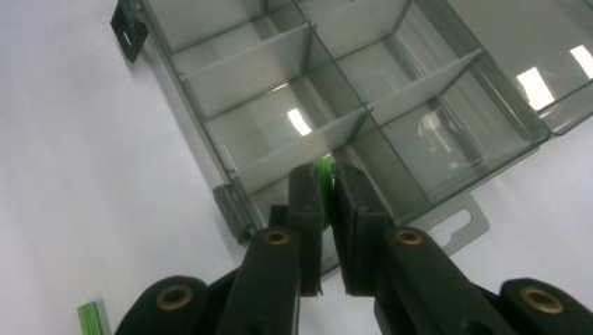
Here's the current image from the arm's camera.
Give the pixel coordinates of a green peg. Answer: (322, 172)
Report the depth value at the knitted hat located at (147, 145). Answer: Knitted hat not visible.
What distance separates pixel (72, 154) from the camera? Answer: Around 15.8 cm.
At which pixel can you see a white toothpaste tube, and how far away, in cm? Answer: Not in the image.
